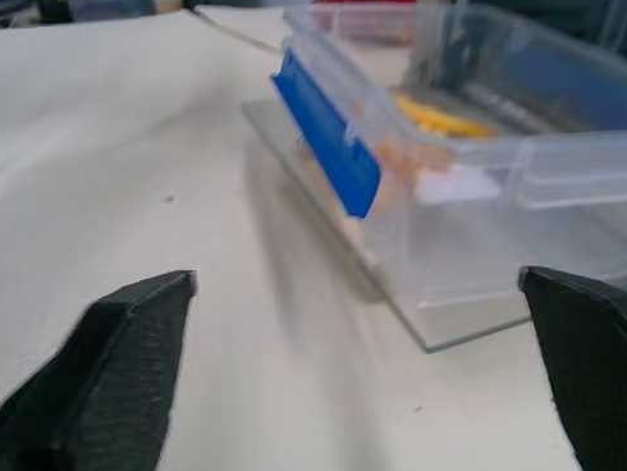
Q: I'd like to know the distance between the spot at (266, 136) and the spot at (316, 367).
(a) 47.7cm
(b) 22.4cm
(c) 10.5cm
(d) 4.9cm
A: (b) 22.4cm
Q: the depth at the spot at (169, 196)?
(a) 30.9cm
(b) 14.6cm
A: (a) 30.9cm
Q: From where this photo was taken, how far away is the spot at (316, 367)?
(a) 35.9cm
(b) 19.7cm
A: (b) 19.7cm
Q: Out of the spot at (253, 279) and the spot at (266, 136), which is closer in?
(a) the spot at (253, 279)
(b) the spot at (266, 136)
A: (a) the spot at (253, 279)
